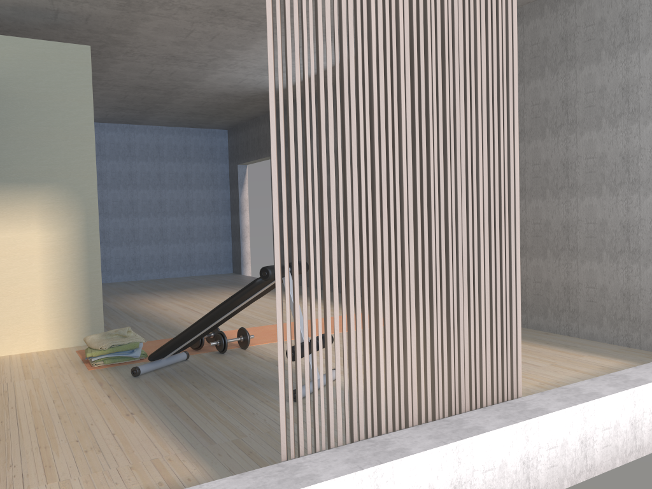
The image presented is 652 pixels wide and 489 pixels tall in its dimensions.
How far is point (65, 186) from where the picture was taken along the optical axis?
466 cm

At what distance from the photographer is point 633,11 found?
13.1 feet

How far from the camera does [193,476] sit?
2250 millimetres

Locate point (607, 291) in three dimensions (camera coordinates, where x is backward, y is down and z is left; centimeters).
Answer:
(-427, 35, -212)

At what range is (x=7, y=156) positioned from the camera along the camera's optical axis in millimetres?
4446

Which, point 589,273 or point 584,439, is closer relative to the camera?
point 584,439

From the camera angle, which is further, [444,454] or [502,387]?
[502,387]

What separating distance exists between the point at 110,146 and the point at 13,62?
18.1ft

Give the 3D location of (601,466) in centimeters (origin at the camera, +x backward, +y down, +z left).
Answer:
(-228, 89, -111)

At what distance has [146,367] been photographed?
379cm

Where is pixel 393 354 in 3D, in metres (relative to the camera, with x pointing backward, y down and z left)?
(-2.00, 0.39, -0.24)

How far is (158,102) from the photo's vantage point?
8.19 metres

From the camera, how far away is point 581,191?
442 cm

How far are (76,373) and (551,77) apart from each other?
14.0ft

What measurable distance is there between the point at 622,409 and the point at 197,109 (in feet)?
25.4

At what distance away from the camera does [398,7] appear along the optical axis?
6.46ft

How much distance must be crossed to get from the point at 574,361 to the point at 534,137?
6.38ft

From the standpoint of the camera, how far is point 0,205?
14.5 ft

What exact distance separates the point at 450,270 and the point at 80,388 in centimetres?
257

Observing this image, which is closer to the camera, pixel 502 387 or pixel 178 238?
pixel 502 387

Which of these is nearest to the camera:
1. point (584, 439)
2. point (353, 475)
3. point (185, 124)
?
point (353, 475)

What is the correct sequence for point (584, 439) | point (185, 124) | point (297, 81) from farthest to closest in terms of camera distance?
point (185, 124)
point (584, 439)
point (297, 81)

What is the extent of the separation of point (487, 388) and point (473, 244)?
576 mm
